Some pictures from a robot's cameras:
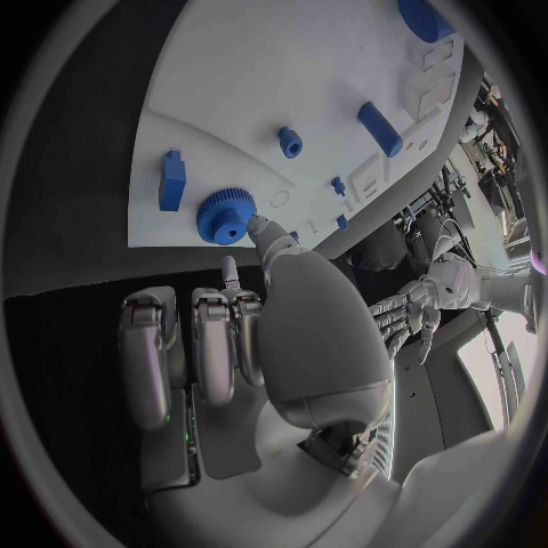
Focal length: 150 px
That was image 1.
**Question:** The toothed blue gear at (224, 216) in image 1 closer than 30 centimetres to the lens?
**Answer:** Yes.

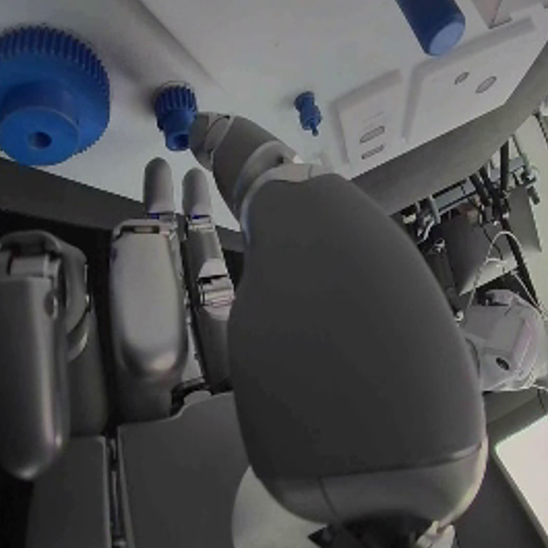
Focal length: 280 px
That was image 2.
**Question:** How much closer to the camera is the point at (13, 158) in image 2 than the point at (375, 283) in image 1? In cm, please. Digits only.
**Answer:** 199.1

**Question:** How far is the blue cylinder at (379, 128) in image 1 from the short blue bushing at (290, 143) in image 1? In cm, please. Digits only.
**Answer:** 6.8

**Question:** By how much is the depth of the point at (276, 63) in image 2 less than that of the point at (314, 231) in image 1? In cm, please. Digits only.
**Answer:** 13.8

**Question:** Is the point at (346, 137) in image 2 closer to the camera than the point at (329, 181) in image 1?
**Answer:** No.

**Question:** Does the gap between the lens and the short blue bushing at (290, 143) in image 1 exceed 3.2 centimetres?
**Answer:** Yes.

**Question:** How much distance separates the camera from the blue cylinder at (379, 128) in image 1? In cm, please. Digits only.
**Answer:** 7.2

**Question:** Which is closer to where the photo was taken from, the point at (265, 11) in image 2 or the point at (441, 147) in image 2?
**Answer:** point at (265, 11) in image 2

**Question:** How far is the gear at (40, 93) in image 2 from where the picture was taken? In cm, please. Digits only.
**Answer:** 6.6

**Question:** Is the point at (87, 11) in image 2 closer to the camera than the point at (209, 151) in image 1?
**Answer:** Yes.

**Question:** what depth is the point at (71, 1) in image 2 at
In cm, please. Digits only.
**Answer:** 5.5

